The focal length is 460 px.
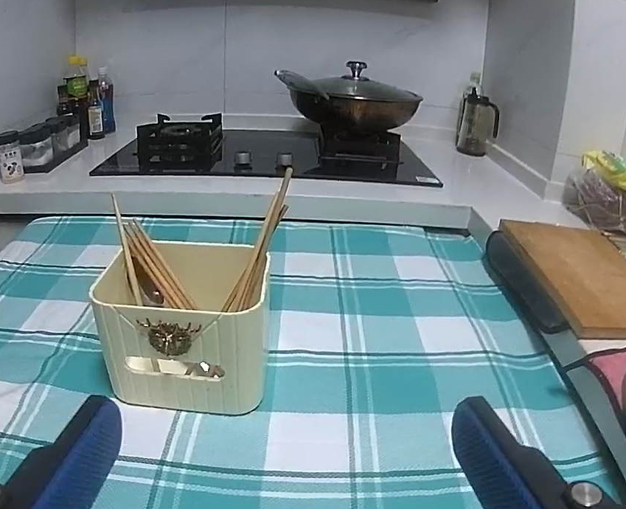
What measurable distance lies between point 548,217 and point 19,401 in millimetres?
937

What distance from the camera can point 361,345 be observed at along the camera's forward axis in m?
0.540

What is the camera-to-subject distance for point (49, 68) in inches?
40.55

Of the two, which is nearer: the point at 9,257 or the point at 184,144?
the point at 9,257

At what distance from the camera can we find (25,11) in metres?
0.849

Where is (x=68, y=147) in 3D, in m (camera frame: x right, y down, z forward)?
(-0.625, -0.281, 1.025)

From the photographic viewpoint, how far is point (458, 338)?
1.834ft

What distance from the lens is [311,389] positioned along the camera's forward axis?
467mm

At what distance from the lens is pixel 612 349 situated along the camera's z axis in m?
0.435

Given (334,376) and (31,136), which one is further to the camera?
(31,136)

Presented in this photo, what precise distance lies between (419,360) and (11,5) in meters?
1.145

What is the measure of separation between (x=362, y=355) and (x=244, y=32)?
105.7 cm

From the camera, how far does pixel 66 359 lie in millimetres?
463

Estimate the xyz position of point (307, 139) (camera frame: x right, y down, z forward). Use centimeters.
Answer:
(-1.2, -31.1, 120.2)

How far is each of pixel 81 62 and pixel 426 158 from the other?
1012 millimetres

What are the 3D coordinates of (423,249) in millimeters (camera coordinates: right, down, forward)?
(195, -9, 783)

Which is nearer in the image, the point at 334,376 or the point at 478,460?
the point at 478,460

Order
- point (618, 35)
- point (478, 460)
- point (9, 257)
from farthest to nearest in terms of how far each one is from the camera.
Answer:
point (618, 35) > point (9, 257) > point (478, 460)

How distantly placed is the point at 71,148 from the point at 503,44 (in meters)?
1.214

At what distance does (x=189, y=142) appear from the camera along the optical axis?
3.309 ft

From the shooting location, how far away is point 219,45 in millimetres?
1217

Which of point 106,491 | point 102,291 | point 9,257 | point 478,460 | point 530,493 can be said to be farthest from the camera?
point 9,257

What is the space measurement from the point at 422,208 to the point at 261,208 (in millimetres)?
301
